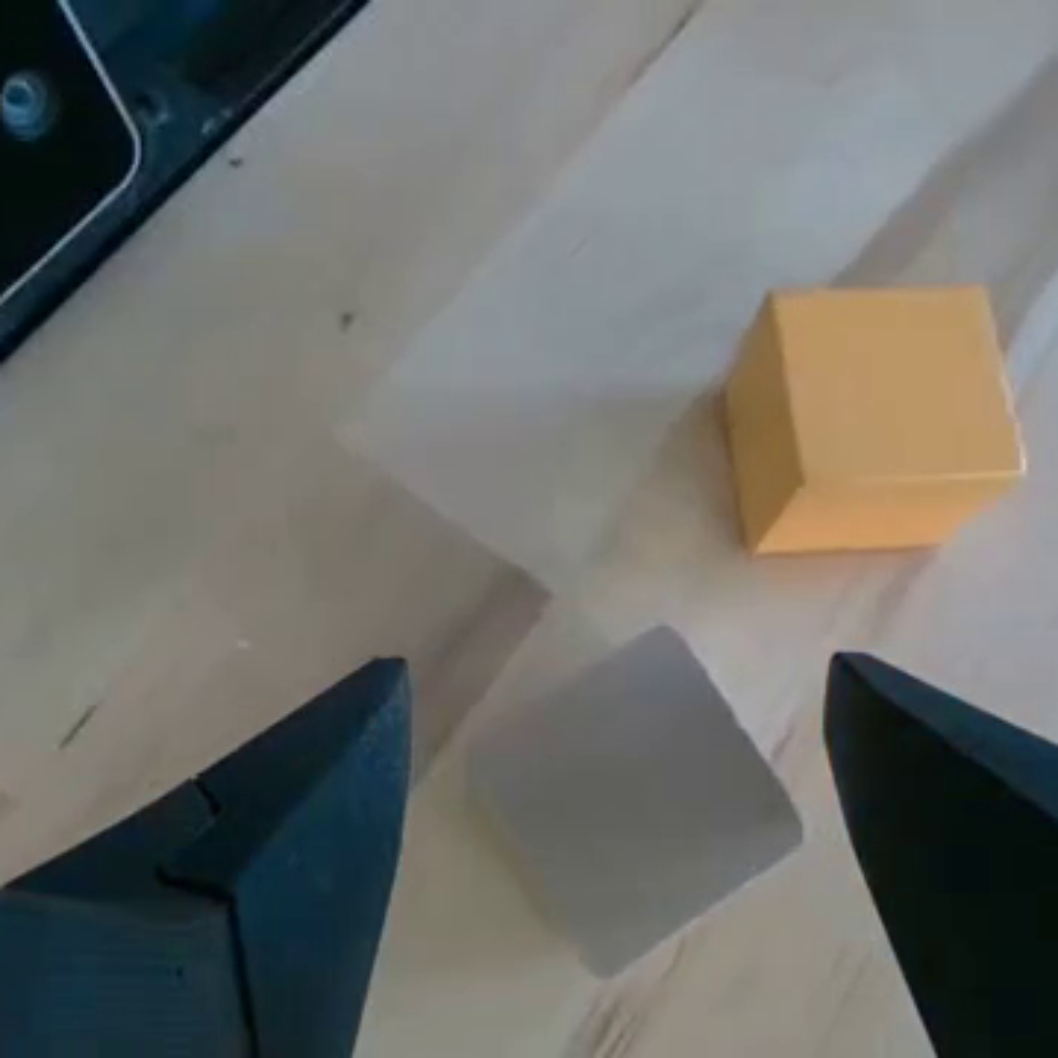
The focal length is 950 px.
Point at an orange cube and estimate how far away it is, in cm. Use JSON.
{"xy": [877, 442], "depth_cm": 12.4}
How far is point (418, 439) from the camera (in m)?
0.151
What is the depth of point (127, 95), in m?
0.161
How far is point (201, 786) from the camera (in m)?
0.074
